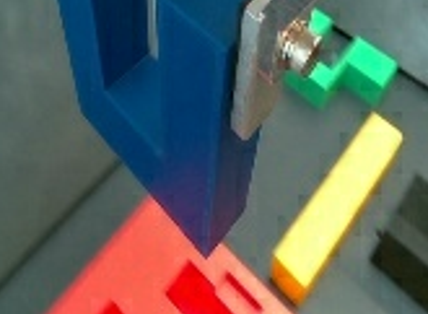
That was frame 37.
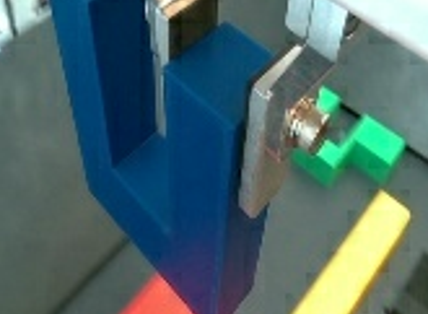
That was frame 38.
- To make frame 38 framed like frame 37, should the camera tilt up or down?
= down
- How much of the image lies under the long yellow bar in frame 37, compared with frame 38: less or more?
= more
